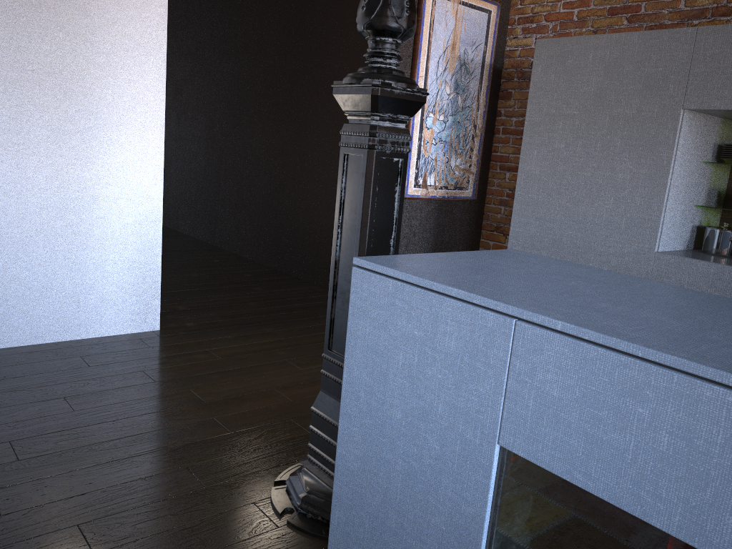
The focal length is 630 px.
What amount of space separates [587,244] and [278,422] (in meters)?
2.06

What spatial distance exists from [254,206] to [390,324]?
14.4 ft

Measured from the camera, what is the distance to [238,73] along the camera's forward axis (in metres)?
5.69

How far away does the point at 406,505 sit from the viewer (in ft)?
4.66

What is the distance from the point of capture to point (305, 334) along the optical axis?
3.69m

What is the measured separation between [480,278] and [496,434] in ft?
1.15

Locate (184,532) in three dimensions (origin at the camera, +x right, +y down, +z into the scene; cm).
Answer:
(-51, 71, 178)

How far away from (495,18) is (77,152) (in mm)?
3049

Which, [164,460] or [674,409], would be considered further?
[164,460]

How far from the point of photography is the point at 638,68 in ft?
10.8

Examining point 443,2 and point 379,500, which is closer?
point 379,500

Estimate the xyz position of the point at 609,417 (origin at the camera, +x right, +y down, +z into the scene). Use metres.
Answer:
(0.39, 0.22, 1.02)

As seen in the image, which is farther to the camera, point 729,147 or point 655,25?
point 655,25

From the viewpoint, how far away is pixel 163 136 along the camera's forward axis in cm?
330

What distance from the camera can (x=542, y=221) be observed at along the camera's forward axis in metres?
3.79

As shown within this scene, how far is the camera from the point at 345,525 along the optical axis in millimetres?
1603

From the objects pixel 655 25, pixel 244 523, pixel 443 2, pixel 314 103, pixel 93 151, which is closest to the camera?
pixel 244 523

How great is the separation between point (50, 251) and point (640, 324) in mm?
2816

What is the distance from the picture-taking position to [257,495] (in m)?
1.99

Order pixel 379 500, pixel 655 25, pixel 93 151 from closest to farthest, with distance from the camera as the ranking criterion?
pixel 379 500 → pixel 93 151 → pixel 655 25

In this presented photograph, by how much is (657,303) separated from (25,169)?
109 inches

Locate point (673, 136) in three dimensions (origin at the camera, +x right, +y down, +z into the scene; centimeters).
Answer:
(154, -71, 317)

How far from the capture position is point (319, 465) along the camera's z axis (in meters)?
1.96
